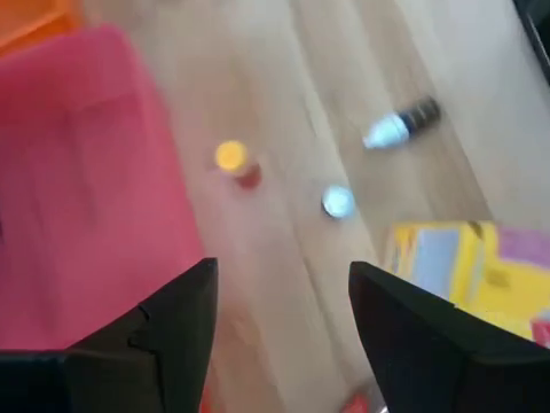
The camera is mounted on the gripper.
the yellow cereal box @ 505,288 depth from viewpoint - 4.9 inches.
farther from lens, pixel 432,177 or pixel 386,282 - Pixel 432,177.
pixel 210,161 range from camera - 10.3 inches.
